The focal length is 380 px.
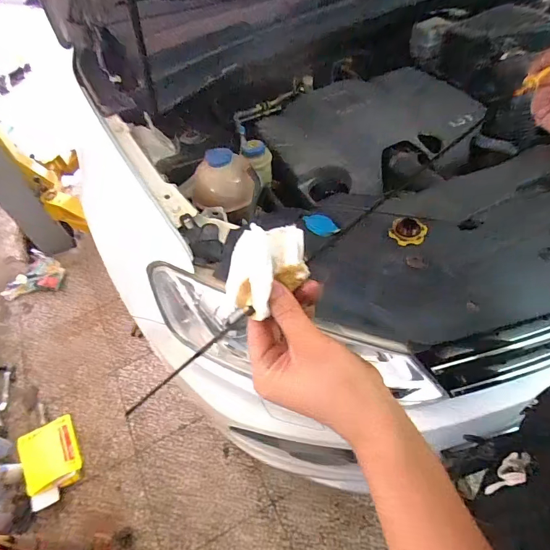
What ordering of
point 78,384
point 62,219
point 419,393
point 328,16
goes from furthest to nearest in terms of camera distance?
point 62,219 → point 78,384 → point 328,16 → point 419,393

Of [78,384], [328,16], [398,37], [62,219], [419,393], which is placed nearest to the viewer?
[419,393]

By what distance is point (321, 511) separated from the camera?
127.5cm

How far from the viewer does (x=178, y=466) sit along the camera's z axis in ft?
4.585

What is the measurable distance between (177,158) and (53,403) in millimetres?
1256

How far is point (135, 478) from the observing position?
4.548 feet

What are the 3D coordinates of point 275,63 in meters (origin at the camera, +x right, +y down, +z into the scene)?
(0.000, -0.657, 1.180)

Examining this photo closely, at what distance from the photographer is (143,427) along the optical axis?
149.9 cm

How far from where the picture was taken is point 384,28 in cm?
116.7

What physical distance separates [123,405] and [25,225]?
4.129ft

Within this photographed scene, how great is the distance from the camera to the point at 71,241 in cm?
222.8

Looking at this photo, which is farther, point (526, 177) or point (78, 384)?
point (78, 384)

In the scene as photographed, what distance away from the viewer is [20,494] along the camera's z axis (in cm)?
138.3

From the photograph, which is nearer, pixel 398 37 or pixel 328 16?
pixel 328 16

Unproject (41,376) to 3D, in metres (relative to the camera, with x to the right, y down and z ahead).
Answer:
(-1.050, 0.454, 1.687)

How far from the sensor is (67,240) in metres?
2.211

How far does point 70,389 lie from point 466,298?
1620mm

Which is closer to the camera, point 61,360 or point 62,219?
point 61,360

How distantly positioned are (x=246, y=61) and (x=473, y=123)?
2.131 ft

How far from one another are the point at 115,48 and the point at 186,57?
24.7 centimetres

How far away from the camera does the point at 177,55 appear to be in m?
1.004

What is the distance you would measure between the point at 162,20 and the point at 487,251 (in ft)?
3.914

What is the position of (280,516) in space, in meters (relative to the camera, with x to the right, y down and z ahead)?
(0.016, 0.801, 1.275)
